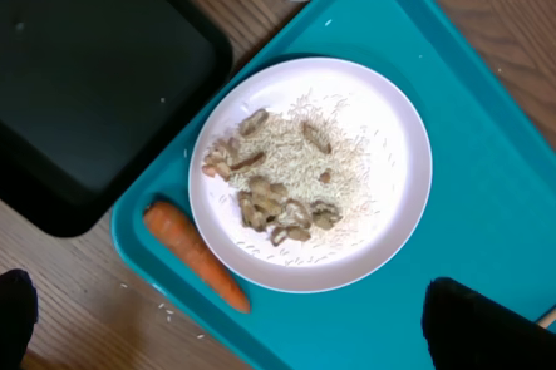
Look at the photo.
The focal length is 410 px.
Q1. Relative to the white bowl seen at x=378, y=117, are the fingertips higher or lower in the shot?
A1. Lower

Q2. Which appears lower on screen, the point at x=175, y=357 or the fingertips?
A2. The point at x=175, y=357

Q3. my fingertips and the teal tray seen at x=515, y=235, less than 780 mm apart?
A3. Yes

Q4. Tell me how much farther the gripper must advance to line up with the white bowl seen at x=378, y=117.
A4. Approximately 0.224 m

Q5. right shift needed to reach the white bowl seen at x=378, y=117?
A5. Yes

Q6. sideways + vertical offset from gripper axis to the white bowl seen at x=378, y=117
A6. Right by 0.114 m, then down by 0.045 m

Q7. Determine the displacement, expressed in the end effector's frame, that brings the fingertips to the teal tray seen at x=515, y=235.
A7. Right by 0.249 m, then down by 0.151 m, then forward by 0.214 m

